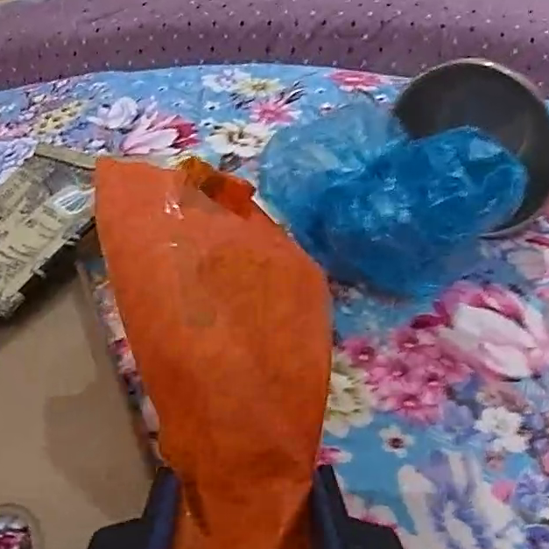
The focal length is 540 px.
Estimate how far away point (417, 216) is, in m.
0.166
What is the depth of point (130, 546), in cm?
8.6
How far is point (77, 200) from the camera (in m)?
0.239
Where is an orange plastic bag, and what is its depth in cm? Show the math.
Pixel: (222, 305)
Edges: (149, 396), (330, 361)
Apparent size = √((330 - 149)² + (396 - 361)²) = 184 px
Actual size ≈ 4.5 cm
Distance from the camera = focal length × actual size / apparent size = 540 × 4.5 / 184 = 13.2 cm
